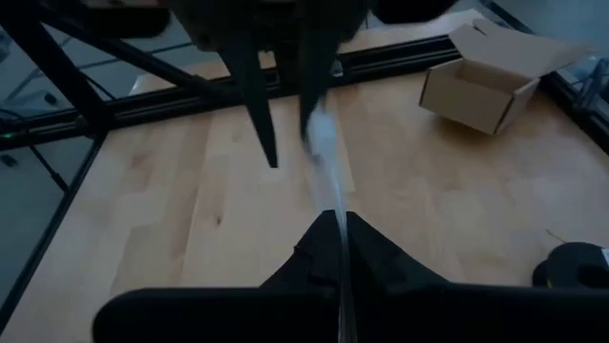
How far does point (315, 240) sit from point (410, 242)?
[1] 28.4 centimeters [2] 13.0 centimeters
1
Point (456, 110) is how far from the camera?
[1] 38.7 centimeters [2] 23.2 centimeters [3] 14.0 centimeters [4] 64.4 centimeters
1
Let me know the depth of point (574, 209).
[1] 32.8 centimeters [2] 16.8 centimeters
1
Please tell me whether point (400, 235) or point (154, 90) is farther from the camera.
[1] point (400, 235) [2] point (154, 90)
2
